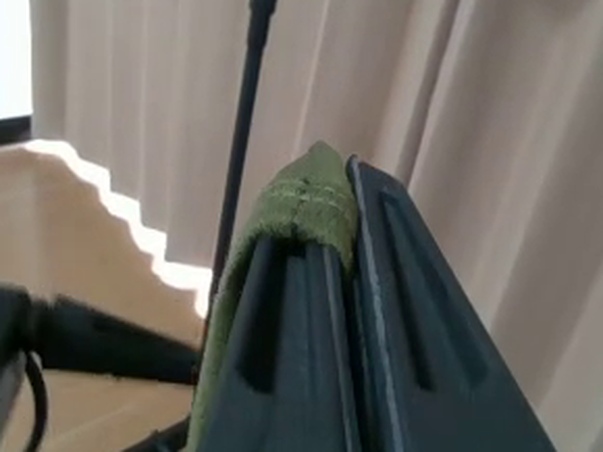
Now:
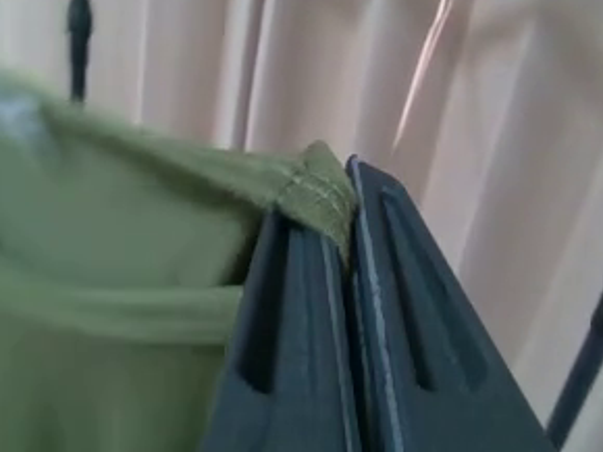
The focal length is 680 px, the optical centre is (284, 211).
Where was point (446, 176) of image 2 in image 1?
out of view
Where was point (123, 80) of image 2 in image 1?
[292, 67]
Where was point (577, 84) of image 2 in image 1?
out of view
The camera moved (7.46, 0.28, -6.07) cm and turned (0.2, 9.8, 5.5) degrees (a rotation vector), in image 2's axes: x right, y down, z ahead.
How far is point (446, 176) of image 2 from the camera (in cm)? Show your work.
Match in image 1: out of view, so can't triangulate
Depth by eye: about 84.3 cm
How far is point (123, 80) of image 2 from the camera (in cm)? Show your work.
Match in image 1: (292, 67)
Lens distortion: small
With the camera's turn undone = (292, 67) rotated by (-0.2, -9.8, -5.5) degrees = (161, 73)
Parallax in x = 161 - 123 = 38 px
Pixels from centre = 161 - 284 = -123 px
Depth = (focal length * move right - pixels from centre * move ahead) / parallax = (680 * 7.46 - (-123) * (-6.07)) / 38 = (5072.8 - 746.61) / 38 = 4326.19 / 38 = 113.8 cm
